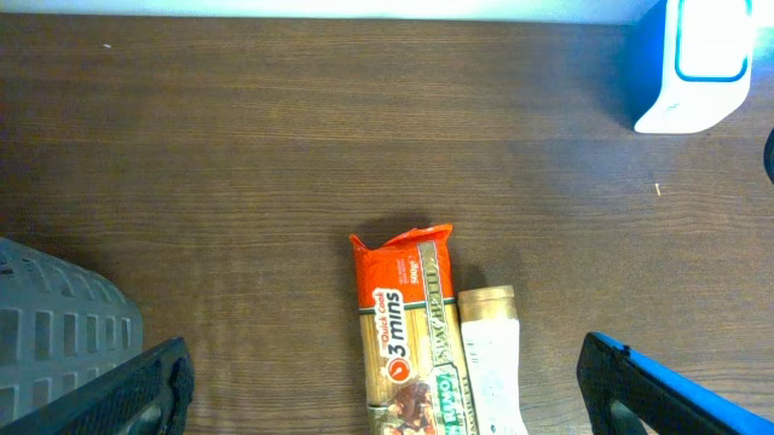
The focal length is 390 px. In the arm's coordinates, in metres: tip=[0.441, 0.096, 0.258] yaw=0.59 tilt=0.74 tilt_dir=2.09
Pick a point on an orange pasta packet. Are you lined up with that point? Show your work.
Orange pasta packet: at (417, 386)
Spot straight below the gripper: (369, 338)
Gap right in the image ≈ 0.040 m
Gap up in the image ≈ -0.036 m
Image right, in the arm's axes = (cos(yaw), sin(yaw)) = (cos(0.59), sin(0.59)) = (0.831, 0.556)
Image up, in the arm's axes = (-sin(yaw), cos(yaw)) = (-0.556, 0.831)
Move = gap right × image right + gap up × image up = 0.040 × (0.831, 0.556) + (-0.036) × (-0.556, 0.831) = (0.053, -0.008) m
Goal = tip + move = (0.441, 0.096) + (0.053, -0.008) = (0.494, 0.088) m
Length of the move = √(0.053² + (-0.008)²) = 0.054 m
Lined up (within 0.02 m)? 0.054 ≥ 0.02, so no
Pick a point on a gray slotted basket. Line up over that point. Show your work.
Gray slotted basket: at (70, 320)
Spot straight below the gripper: (369, 338)
Gap right in the image ≈ -0.179 m
Gap up in the image ≈ 0.010 m
Image right, in the arm's axes = (cos(yaw), sin(yaw)) = (cos(0.59), sin(0.59)) = (0.831, 0.556)
Image up, in the arm's axes = (-sin(yaw), cos(yaw)) = (-0.556, 0.831)
Move = gap right × image right + gap up × image up = -0.179 × (0.831, 0.556) + 0.010 × (-0.556, 0.831) = (-0.154, -0.091) m
Goal = tip + move = (0.441, 0.096) + (-0.154, -0.091) = (0.287, 0.005) m
Length of the move = √((-0.154)² + (-0.091)²) = 0.179 m
Already lined up (within 0.02 m)? 0.179 ≥ 0.02, so no
